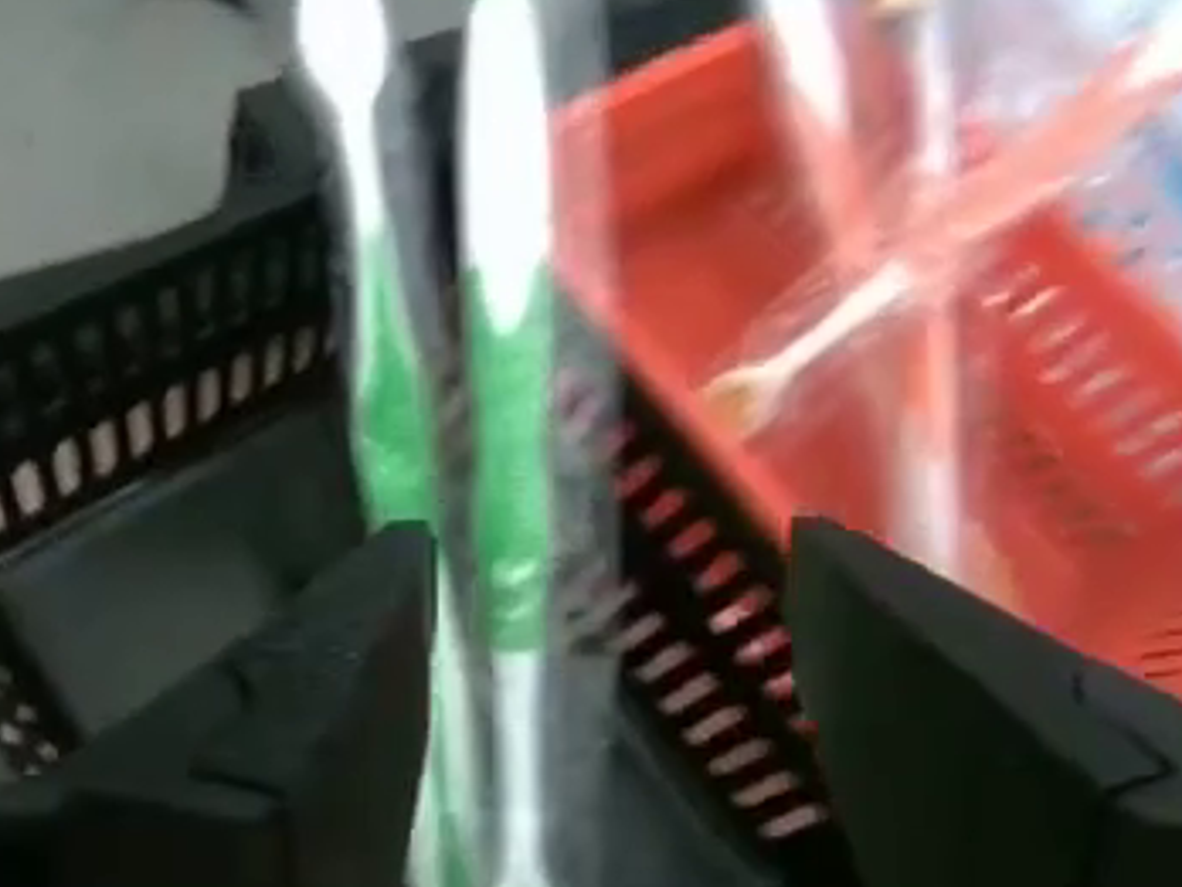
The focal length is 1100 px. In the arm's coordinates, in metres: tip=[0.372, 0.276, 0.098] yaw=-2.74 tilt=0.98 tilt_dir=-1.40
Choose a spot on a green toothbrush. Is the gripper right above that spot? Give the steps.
Green toothbrush: pixel (504, 535)
Where the gripper would land: (380, 783)
Error right in the picture ≈ 0.008 m
Error up in the picture ≈ 0.027 m
Picture right, in the arm's axes = (cos(yaw), sin(yaw)) = (cos(-2.74), sin(-2.74)) = (-0.920, -0.391)
Picture up, in the arm's axes = (-sin(yaw), cos(yaw)) = (0.391, -0.920)
Move = error right × picture right + error up × picture up = 0.008 × (-0.920, -0.391) + 0.027 × (0.391, -0.920) = (0.003, -0.028) m
New position = tip + move = (0.372, 0.276) + (0.003, -0.028) = (0.375, 0.248) m
Length of the move = √(0.003² + (-0.028)²) = 0.028 m
Lined up (within 0.02 m)? 0.028 ≥ 0.02, so no
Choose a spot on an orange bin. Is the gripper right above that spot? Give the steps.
Orange bin: pixel (1159, 521)
Where the gripper would land: (380, 783)
Error right in the picture ≈ 0.161 m
Error up in the picture ≈ 0.058 m
Picture right, in the arm's axes = (cos(yaw), sin(yaw)) = (cos(-2.74), sin(-2.74)) = (-0.920, -0.391)
Picture up, in the arm's axes = (-sin(yaw), cos(yaw)) = (0.391, -0.920)
Move = error right × picture right + error up × picture up = 0.161 × (-0.920, -0.391) + 0.058 × (0.391, -0.920) = (-0.125, -0.116) m
New position = tip + move = (0.372, 0.276) + (-0.125, -0.116) = (0.247, 0.160) m
Length of the move = √((-0.125)² + (-0.116)²) = 0.171 m
Lined up (within 0.02 m)? 0.171 ≥ 0.02, so no
